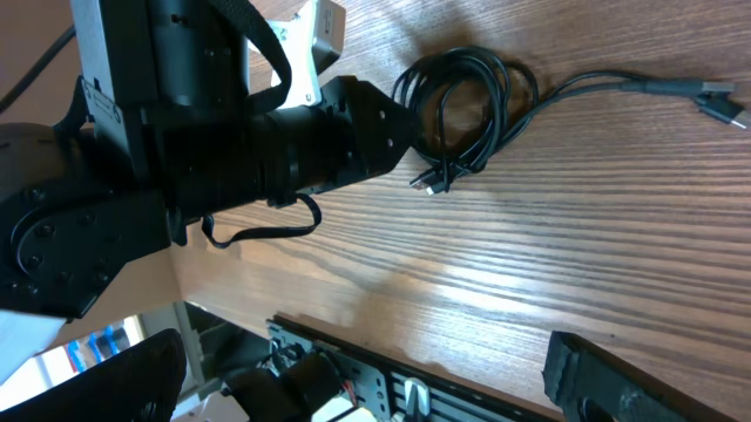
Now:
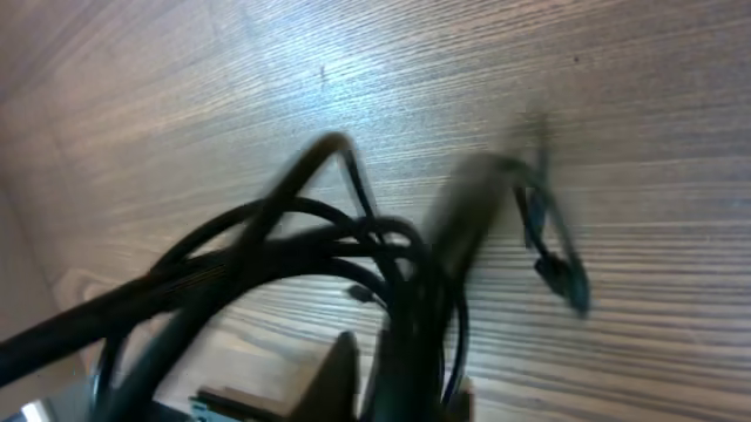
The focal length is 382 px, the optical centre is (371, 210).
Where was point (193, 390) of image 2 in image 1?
[270, 314]
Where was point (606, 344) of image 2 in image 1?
[698, 275]
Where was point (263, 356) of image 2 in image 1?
[338, 283]
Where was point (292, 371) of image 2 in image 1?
[364, 297]
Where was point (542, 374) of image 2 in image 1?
[620, 307]
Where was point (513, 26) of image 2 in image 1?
out of view
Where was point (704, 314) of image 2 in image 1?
out of view
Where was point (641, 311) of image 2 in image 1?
[746, 239]
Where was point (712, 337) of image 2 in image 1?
out of view
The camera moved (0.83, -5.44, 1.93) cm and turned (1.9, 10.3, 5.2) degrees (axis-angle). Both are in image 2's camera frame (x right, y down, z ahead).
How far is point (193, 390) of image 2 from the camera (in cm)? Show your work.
Same point in image 1: (270, 314)
Lens distortion: small
Corrected for the turn = (270, 314) rotated by (-1.9, -10.3, -5.2) degrees = (202, 348)
Shift in y = 348 − 390 = -42 px
Pixels from centre = 348 − 210 = 138 px
Depth = (focal length × move down − pixels from centre × move ahead) / shift = (382 × (-5.44) − 138 × 1.93) / (-42) = (-2078.08 − 266.34) / (-42) = -2344.42 / (-42) = 55.8 cm
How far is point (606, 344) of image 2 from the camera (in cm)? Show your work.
Same point in image 1: (698, 275)
Lens distortion: small
Corrected for the turn = (698, 275) rotated by (-1.9, -10.3, -5.2) degrees = (599, 256)
Shift in y = 256 − 344 = -88 px
Pixels from centre = 256 − 210 = 46 px
Depth = (focal length × move down − pixels from centre × move ahead) / shift = (382 × (-5.44) − 46 × 1.93) / (-88) = (-2078.08 − 88.78) / (-88) = -2166.86 / (-88) = 24.6 cm
